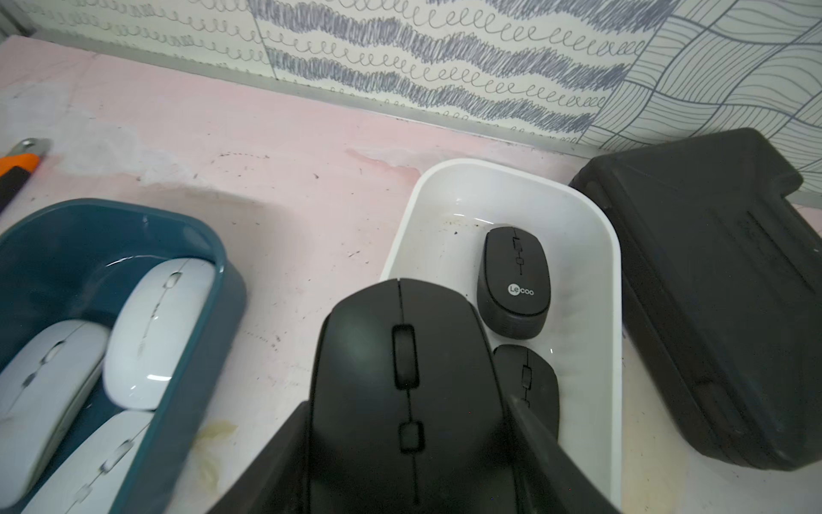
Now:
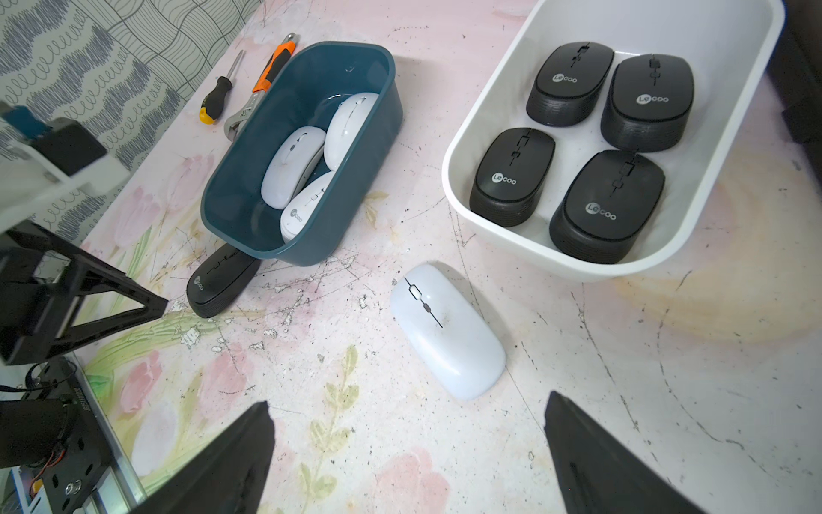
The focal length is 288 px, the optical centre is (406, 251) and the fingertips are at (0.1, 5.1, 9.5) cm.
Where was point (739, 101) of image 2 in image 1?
[614, 315]
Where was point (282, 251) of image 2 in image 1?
out of view
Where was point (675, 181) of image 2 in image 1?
[567, 377]
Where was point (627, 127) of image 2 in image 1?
[507, 320]
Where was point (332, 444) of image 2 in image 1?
out of view
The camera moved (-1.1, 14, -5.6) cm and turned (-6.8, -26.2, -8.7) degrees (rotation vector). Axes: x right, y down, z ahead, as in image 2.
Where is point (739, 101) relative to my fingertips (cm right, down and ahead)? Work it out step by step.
Match in image 1: (614, 315)
Lens distortion: small
Without the rotation = (614, 315) rotated by (6.8, 26.2, 8.7) degrees = (905, 374)
Disparity in y = 374 - 101 = 273 px
Pixels from centre = 374 - 251 = 123 px
Depth = (focal length × move down - pixels from centre × move ahead) / disparity = (288 × 14 - 123 × (-5.6)) / 273 = (4032 - (-688.8)) / 273 = 4720.8 / 273 = 17.3 cm
Right of the camera ≈ 20.1 cm
Down from the camera ≈ -8.4 cm
From the fingertips = (right, down, depth) - fingertips = (20.1, -8.4, 17.3) - (0.1, 5.1, 9.5) = (20.0, -13.5, 7.8) cm
If I closed now, would that point be between the fingertips? no
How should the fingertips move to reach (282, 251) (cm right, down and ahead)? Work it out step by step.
Match in image 1: out of view, so can't triangulate
Depth ≈ 25.6 cm
Right of the camera = (x - centre x) × depth / focal length = (282 - 406) × 25.6 / 288 = -11.0 cm
Down from the camera = (y - centre y) × depth / focal length = (251 - 251) × 25.6 / 288 = 0.0 cm
From the fingertips = (right, down, depth) - fingertips = (-11.0, 0.0, 25.6) - (0.1, 5.1, 9.5) = (-11.1, -5.1, 16.1) cm
If I closed now, would that point be between the fingertips? no
